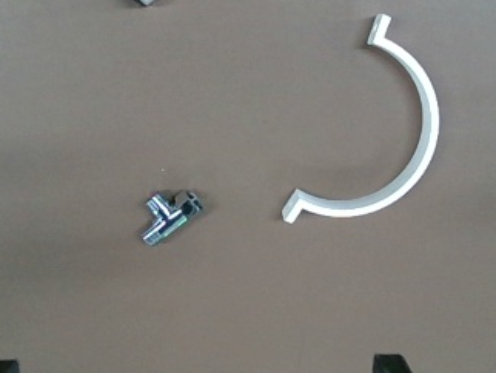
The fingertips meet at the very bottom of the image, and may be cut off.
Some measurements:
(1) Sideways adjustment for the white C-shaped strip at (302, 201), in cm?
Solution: Right: 6.7 centimeters.
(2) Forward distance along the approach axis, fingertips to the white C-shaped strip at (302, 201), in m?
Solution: ~0.359 meters.
